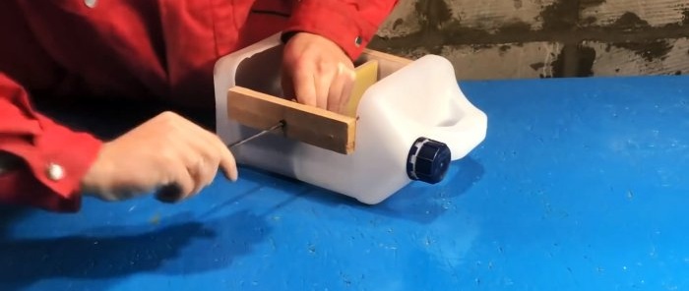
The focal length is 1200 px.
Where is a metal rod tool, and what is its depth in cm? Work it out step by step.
Pixel: (258, 135)
Endpoints: (227, 146), (284, 123)
Size in the image = √((284 − 227)² + (146 − 123)²) = 61 px
Actual size ≈ 5.9 cm
Depth = focal length × actual size ÷ size in the image = 1200 × 5.9 ÷ 61 = 116.1 cm
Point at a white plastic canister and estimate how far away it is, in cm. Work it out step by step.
Pixel: (384, 126)
Endpoints: (217, 114), (484, 136)
Size in the image = √((484 − 217)² + (136 − 114)²) = 268 px
Actual size ≈ 26.2 cm
Depth = focal length × actual size ÷ size in the image = 1200 × 26.2 ÷ 268 = 117.3 cm
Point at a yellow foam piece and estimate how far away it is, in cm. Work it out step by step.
Pixel: (361, 85)
Endpoints: (346, 115), (373, 60)
Size in the image = √((373 − 346)² + (115 − 60)²) = 61 px
Actual size ≈ 6.3 cm
Depth = focal length × actual size ÷ size in the image = 1200 × 6.3 ÷ 61 = 123.9 cm
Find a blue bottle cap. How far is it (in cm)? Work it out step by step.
Pixel: (428, 160)
Endpoints: (414, 179), (441, 143)
Size in the image = √((441 − 414)² + (179 − 143)²) = 45 px
Actual size ≈ 4.2 cm
Depth = focal length × actual size ÷ size in the image = 1200 × 4.2 ÷ 45 = 112.0 cm
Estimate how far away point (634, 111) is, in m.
1.362
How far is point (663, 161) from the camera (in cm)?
123.8
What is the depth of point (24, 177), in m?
0.976
